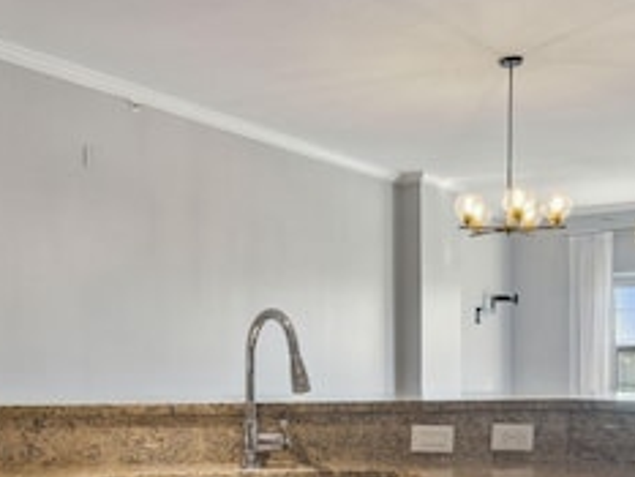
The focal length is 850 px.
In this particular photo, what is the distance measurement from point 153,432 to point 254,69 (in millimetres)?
2708

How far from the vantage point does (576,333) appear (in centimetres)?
931

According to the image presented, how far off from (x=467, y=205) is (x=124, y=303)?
2208 millimetres

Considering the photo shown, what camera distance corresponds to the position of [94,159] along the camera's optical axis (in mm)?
4457

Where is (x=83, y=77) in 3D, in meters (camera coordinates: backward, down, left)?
(-4.40, -0.81, 1.22)

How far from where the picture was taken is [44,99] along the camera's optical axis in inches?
166

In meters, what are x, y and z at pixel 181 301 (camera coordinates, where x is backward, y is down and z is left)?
(-4.97, 0.38, 0.81)

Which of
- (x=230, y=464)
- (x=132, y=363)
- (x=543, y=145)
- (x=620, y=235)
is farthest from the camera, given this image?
(x=620, y=235)

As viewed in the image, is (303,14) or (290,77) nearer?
(303,14)

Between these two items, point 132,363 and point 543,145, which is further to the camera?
point 543,145

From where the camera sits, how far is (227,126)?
17.9ft

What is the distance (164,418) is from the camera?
225 cm

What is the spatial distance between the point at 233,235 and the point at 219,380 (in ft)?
3.06

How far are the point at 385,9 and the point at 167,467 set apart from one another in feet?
7.79

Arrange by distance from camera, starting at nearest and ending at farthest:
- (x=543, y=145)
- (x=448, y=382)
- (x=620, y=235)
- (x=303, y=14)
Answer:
(x=303, y=14), (x=543, y=145), (x=448, y=382), (x=620, y=235)

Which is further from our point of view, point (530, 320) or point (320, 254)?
point (530, 320)

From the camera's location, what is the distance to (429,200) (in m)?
7.53

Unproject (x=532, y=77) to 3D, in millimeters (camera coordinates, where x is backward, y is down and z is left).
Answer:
(-4867, -832, -1122)

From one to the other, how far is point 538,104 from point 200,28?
7.76ft

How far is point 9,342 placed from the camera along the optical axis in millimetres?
3836

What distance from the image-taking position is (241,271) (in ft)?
18.1

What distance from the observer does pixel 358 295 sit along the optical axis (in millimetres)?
6822

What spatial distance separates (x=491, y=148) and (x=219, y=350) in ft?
8.55
